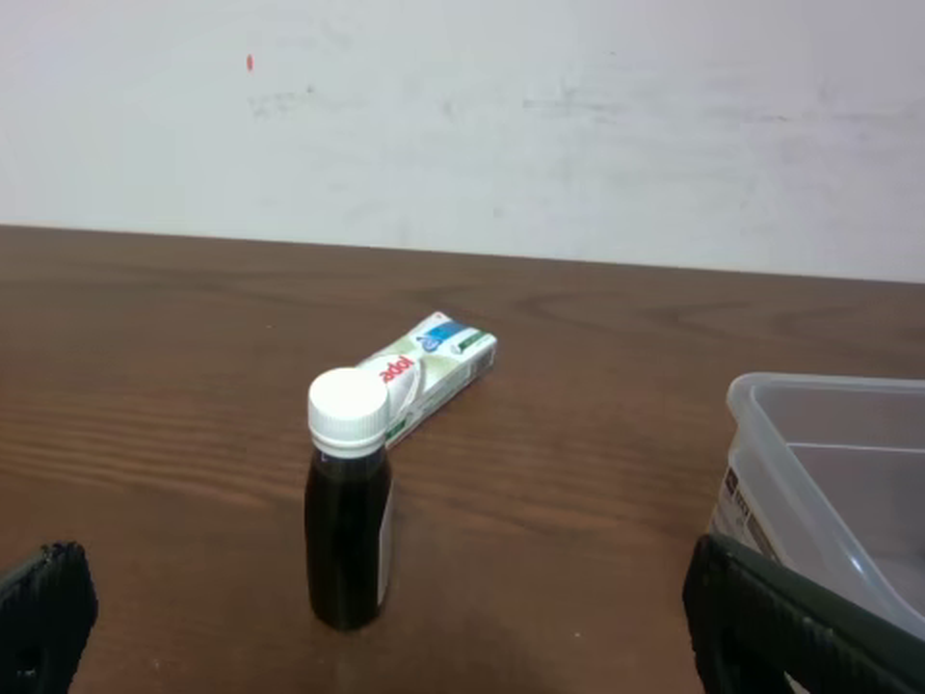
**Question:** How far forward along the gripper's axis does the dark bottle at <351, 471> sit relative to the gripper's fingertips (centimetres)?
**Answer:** 11.9

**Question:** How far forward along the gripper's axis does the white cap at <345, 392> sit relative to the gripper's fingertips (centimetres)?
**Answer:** 13.0

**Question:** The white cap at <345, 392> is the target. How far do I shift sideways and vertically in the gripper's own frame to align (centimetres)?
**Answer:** left 1.0, down 4.4

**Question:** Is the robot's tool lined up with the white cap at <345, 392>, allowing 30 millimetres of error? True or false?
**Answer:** false

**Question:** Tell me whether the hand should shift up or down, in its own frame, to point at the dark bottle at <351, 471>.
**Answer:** down

